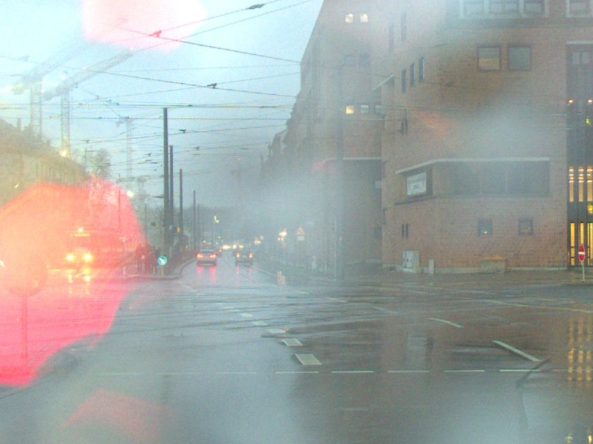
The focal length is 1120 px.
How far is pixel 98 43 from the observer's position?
1152 cm

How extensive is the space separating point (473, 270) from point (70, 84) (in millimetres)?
56049

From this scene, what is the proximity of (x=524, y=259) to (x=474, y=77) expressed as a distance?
35.2 ft

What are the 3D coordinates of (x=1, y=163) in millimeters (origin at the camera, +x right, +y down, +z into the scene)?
(-2819, -540, 11348)

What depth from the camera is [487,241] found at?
216ft

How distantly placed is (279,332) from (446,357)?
1884 inches

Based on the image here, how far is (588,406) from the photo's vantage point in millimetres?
10677

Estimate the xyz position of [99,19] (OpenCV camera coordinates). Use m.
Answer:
(-1.95, -1.93, 11.60)

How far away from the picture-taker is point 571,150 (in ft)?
215

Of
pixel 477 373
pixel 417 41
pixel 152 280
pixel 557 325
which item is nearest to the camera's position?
pixel 477 373

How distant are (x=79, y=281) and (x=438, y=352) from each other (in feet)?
88.1

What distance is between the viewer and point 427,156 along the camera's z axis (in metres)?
68.7

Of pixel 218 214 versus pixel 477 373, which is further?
pixel 218 214

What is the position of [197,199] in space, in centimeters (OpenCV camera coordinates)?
(-497, -112, 5845)

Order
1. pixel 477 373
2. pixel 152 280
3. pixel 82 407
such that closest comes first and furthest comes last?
pixel 82 407
pixel 477 373
pixel 152 280

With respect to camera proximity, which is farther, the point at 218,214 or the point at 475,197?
the point at 475,197

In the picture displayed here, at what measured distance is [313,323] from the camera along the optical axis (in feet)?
261

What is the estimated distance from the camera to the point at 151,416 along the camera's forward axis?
33.8ft

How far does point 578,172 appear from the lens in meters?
65.3

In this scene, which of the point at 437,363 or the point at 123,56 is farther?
the point at 437,363

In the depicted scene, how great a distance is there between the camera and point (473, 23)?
67306 millimetres

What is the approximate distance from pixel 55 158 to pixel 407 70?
2516 inches

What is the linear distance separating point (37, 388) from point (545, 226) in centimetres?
5542
